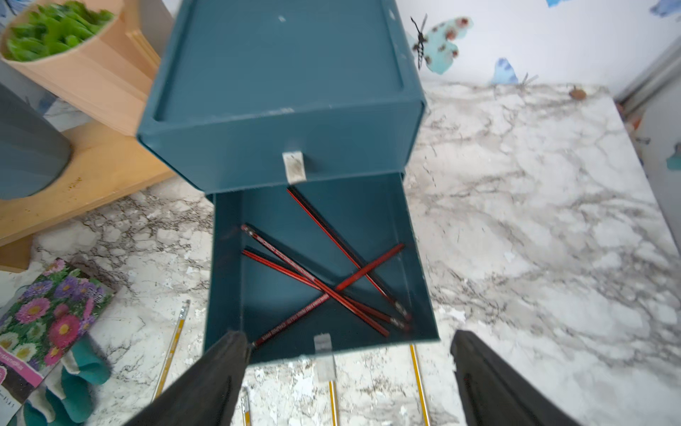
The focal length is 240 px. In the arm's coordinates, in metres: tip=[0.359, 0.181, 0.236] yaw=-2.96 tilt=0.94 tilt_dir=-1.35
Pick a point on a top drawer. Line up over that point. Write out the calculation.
Top drawer: at (277, 77)
Spot straight below the gripper: (354, 344)
Error right in the image ≈ -0.046 m
Error up in the image ≈ 0.153 m
Image right, in the arm's axes = (cos(yaw), sin(yaw)) = (cos(-2.96), sin(-2.96)) = (-0.984, -0.181)
Image up, in the arm's axes = (-sin(yaw), cos(yaw)) = (0.181, -0.984)
Move = error right * image right + error up * image up = -0.046 * (-0.984, -0.181) + 0.153 * (0.181, -0.984) = (0.073, -0.142) m
Goal = tip + move = (0.359, 0.181) + (0.073, -0.142) = (0.432, 0.039) m
Distance to move = sqrt(0.073^2 + (-0.142)^2) = 0.160 m
Already lined up (within 0.02 m)? 0.160 >= 0.02, so no
